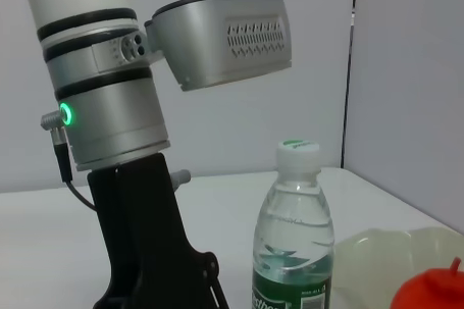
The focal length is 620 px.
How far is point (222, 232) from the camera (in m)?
0.747
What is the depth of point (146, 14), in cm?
86.9
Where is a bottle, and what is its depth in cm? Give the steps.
Position in the image: (294, 232)
Opposite edges: (254, 258), (332, 262)
Apparent size = √((332 − 254)² + (262 − 258)²) = 78 px
Actual size ≈ 5.7 cm
Depth = focal length × actual size ÷ apparent size = 620 × 5.7 ÷ 78 = 45.3 cm
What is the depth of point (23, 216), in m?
0.782
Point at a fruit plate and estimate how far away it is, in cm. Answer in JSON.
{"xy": [375, 260], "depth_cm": 58.8}
